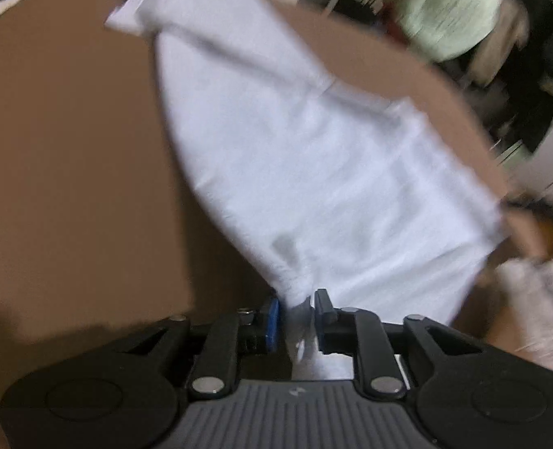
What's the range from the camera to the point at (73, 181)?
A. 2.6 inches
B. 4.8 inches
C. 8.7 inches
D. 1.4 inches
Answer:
C. 8.7 inches
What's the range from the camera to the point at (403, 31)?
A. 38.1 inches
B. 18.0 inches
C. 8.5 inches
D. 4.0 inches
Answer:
A. 38.1 inches
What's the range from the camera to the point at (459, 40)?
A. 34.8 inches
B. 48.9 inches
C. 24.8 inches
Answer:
A. 34.8 inches
